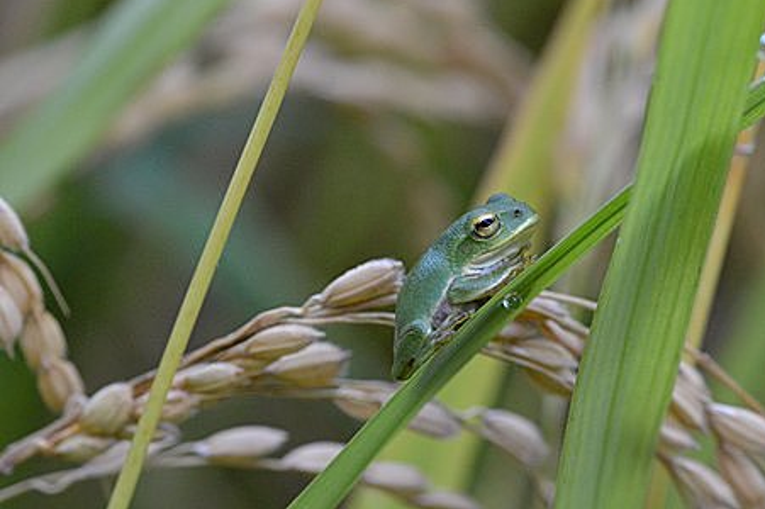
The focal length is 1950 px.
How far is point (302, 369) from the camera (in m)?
0.140
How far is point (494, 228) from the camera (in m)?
0.163
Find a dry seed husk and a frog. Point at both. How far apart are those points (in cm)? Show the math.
Dry seed husk: at (241, 443), depth: about 14.7 cm
Frog: at (460, 277), depth: about 15.6 cm
Gap across the image: about 2.1 cm
Depth gap = 15.6 - 14.7 = 0.9 cm
Distance = sqrt(gap across the image^2 + depth gap^2) = sqrt(2.1^2 + 0.9^2) = 2.3 cm
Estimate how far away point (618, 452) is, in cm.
12.7
